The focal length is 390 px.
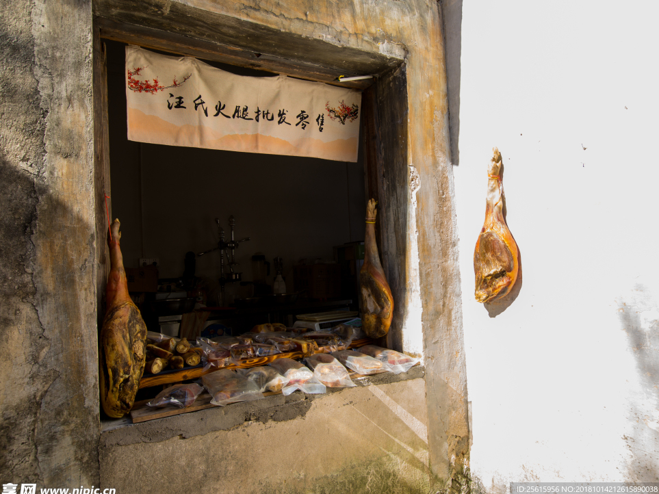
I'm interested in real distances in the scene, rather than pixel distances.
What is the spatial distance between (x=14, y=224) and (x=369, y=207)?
93.2 inches

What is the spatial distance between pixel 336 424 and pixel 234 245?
5.98 metres

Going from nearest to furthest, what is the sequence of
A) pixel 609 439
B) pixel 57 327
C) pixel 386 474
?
pixel 57 327, pixel 609 439, pixel 386 474

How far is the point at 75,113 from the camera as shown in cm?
200

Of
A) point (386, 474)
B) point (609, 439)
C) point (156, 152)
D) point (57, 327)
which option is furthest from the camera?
point (156, 152)

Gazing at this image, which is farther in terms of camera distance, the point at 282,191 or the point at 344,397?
the point at 282,191

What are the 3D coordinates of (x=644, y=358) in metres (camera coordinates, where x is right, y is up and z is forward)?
(1.66, -0.59, 2.10)

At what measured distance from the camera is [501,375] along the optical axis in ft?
9.36

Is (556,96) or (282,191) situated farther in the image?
(282,191)

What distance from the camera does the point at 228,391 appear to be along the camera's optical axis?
2.31 m

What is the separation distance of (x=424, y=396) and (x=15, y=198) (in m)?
2.78

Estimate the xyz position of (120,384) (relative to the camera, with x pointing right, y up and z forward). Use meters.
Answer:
(-1.12, -0.74, 2.08)

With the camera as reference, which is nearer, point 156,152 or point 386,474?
point 386,474

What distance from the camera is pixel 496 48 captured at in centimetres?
285

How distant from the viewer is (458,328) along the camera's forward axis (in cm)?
312

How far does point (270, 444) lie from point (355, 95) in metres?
2.91

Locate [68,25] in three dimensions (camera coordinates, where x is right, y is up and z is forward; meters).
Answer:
(-1.37, 1.16, 2.00)

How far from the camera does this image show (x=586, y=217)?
7.63 ft

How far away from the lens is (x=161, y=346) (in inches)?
105

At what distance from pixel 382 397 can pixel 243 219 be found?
6.40m

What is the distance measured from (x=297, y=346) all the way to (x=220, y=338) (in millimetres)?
802

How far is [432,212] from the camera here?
10.1 feet

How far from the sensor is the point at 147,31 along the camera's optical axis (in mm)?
2467
